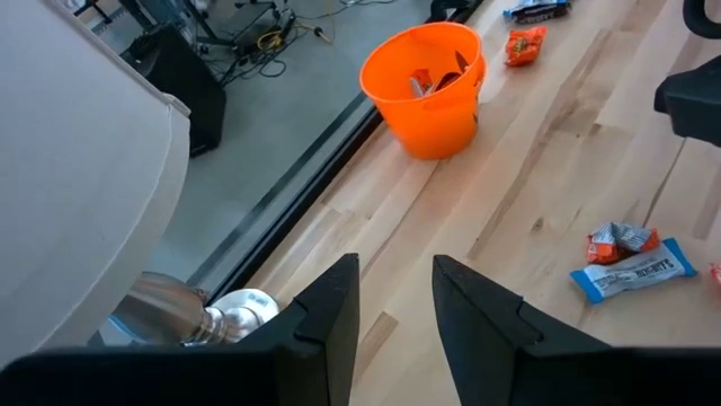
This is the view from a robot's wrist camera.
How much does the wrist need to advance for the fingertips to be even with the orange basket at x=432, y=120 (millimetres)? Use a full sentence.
Along the tool axis, the orange basket at x=432, y=120 sits beyond the tool tip by 332mm.
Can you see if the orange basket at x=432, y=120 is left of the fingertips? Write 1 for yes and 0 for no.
0
